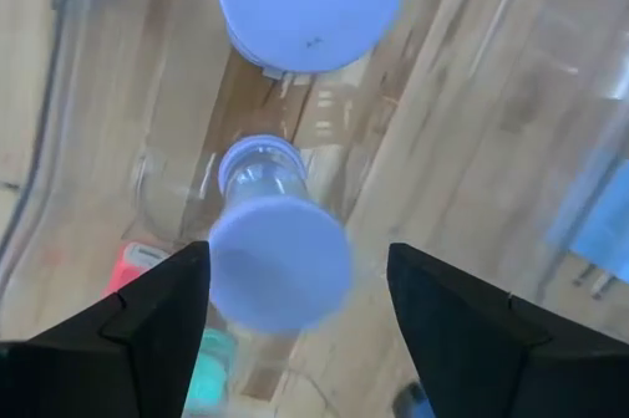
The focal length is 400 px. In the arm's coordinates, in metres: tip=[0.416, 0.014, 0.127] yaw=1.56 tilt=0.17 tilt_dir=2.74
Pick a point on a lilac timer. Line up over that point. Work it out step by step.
Lilac timer: at (278, 263)
Where the gripper would land: (295, 259)
Error right in the image: about -0.005 m
Error up in the image: about -0.001 m
Image right, in the arm's axes = (cos(yaw), sin(yaw)) = (cos(1.56), sin(1.56)) = (0.011, 1.000)
Image up, in the arm's axes = (-sin(yaw), cos(yaw)) = (-1.000, 0.011)
Move = error right * image right + error up * image up = -0.005 * (0.011, 1.000) + (-0.001) * (-1.000, 0.011) = (0.001, -0.005) m
Target = tip + move = (0.416, 0.014) + (0.001, -0.005) = (0.417, 0.009) m
Distance to move = sqrt(0.001^2 + (-0.005)^2) = 0.005 m
Already lined up (within 0.02 m)? 0.005 < 0.02, so yes
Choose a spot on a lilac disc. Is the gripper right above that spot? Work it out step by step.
Lilac disc: at (309, 14)
Where the gripper would land: (295, 259)
Error right in the image: about 0.001 m
Error up in the image: about 0.064 m
Image right, in the arm's axes = (cos(yaw), sin(yaw)) = (cos(1.56), sin(1.56)) = (0.011, 1.000)
Image up, in the arm's axes = (-sin(yaw), cos(yaw)) = (-1.000, 0.011)
Move = error right * image right + error up * image up = 0.001 * (0.011, 1.000) + 0.064 * (-1.000, 0.011) = (-0.064, 0.002) m
Target = tip + move = (0.416, 0.014) + (-0.064, 0.002) = (0.352, 0.016) m
Distance to move = sqrt((-0.064)^2 + 0.002^2) = 0.064 m
Lined up (within 0.02 m)? 0.064 >= 0.02, so no
